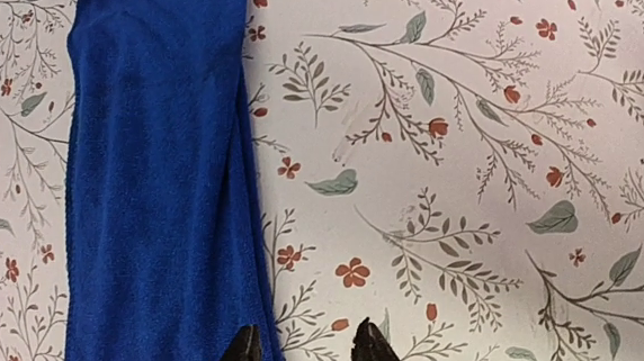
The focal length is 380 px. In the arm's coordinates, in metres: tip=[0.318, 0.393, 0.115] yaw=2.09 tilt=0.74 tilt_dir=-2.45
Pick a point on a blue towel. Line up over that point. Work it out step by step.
Blue towel: pixel (167, 261)
Where the gripper would land: (338, 297)
Gap right in the image ≈ -0.094 m
Gap up in the image ≈ 0.018 m
Image right, in the arm's axes = (cos(yaw), sin(yaw)) = (cos(2.09), sin(2.09)) = (-0.496, 0.868)
Image up, in the arm's axes = (-sin(yaw), cos(yaw)) = (-0.868, -0.496)
Move = gap right · image right + gap up · image up = -0.094 · (-0.496, 0.868) + 0.018 · (-0.868, -0.496) = (0.031, -0.091) m
Goal = tip + move = (0.318, 0.393) + (0.031, -0.091) = (0.349, 0.302) m
Distance to move = √(0.031² + (-0.091)²) = 0.096 m
Lined up already (within 0.02 m)? 0.096 ≥ 0.02, so no
